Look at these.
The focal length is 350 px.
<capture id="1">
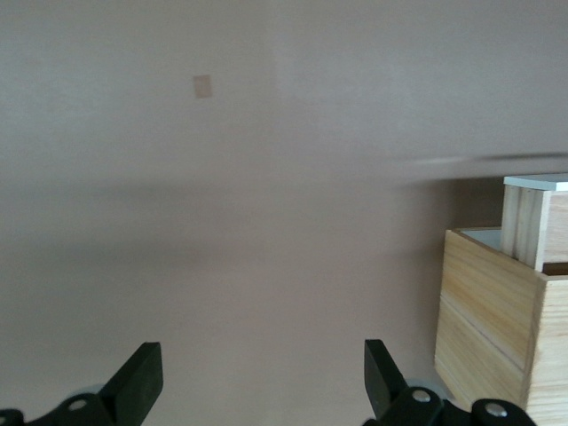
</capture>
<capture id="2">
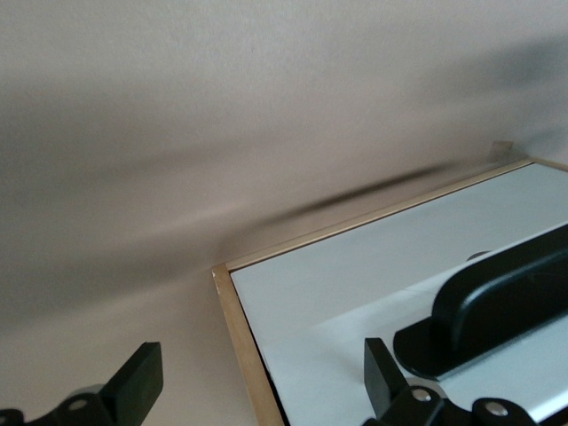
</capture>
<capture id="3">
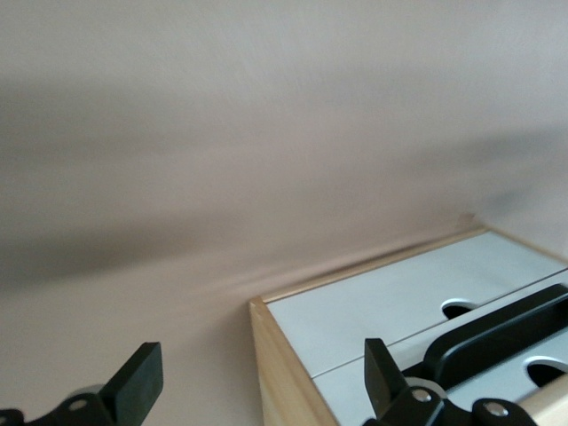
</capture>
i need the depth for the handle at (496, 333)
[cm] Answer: 26.9
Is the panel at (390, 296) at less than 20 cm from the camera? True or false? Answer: false
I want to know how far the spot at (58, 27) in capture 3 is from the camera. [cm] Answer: 21.8
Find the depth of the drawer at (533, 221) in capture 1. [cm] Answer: 38.4
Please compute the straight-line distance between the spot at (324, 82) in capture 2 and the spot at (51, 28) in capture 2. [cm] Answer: 16.9
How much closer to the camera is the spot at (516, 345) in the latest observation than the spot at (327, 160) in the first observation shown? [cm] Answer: 22.7
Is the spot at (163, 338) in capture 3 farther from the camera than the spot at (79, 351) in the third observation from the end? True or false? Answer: false
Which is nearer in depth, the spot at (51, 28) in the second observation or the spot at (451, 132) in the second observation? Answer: spot at (51, 28) in the second observation
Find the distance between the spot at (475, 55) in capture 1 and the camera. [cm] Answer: 48.8
